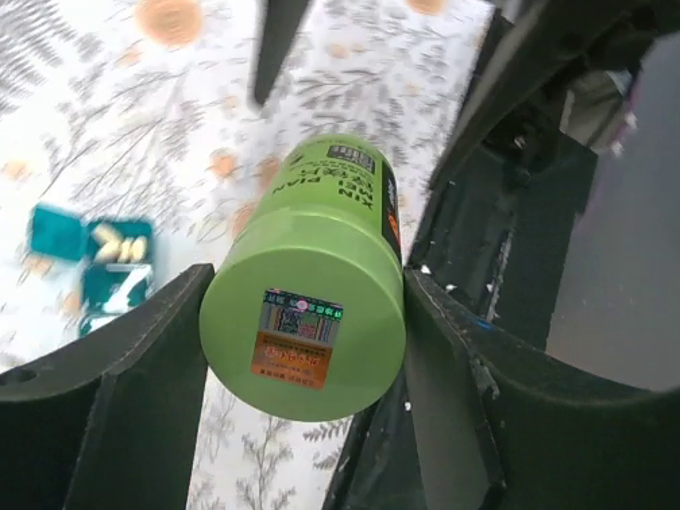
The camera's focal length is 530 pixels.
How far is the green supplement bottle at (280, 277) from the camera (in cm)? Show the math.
True span ≈ 4.3 cm
Edge pixels: (215, 277), (401, 277)
Apparent span = 401 - 215 = 186 px
Depth = focal length · true span / apparent span = 530 · 4.3 / 186 = 12.3 cm
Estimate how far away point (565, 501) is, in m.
0.057
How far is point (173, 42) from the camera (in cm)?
38.4
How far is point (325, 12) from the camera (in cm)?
42.8
